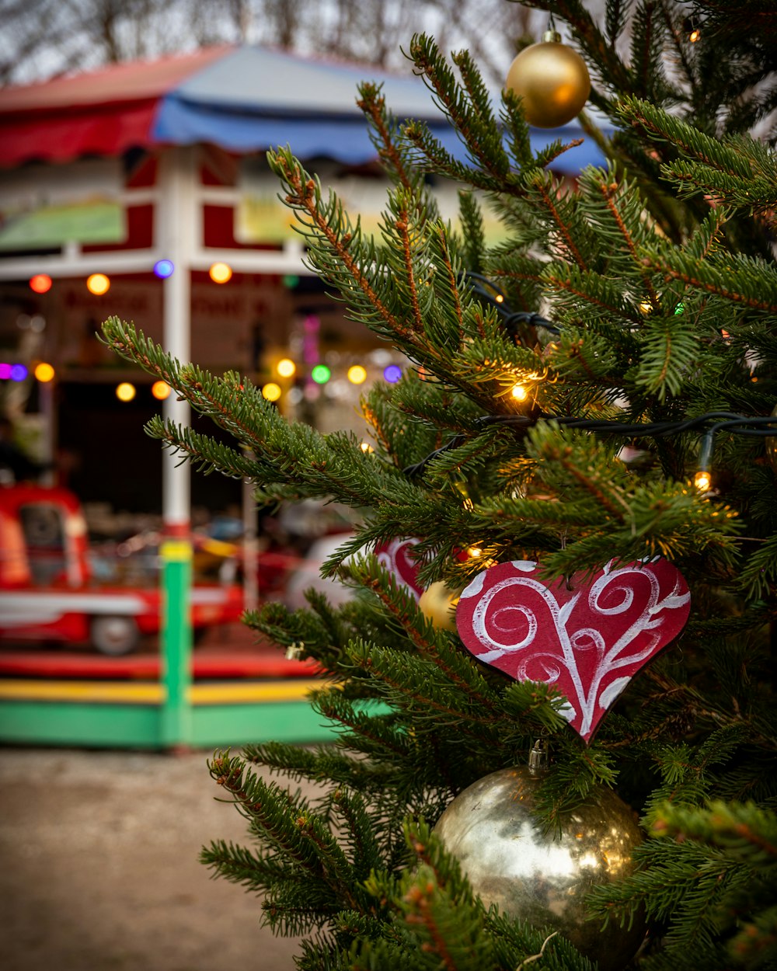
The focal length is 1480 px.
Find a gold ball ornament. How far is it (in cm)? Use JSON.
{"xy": [550, 81], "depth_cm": 94.9}
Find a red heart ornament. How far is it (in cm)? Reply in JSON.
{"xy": [574, 628], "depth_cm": 87.8}
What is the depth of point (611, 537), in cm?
83.1
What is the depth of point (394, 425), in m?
0.966
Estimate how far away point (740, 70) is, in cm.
96.8
